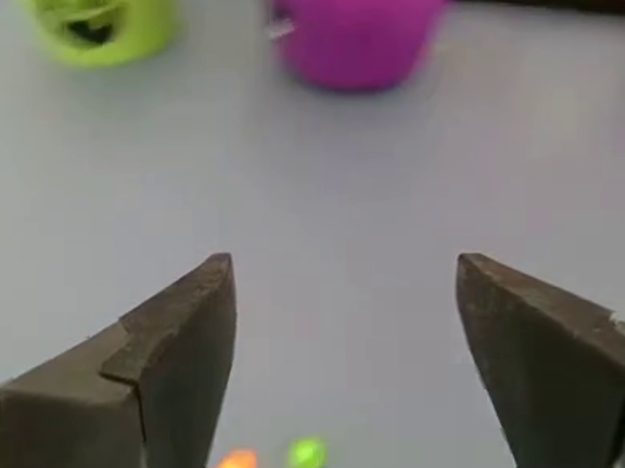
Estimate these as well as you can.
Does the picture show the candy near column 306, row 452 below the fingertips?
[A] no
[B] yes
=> [B]
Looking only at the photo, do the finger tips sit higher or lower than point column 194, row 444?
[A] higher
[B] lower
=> [A]
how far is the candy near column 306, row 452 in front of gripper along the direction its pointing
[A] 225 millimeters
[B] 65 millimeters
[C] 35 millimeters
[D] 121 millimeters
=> [B]
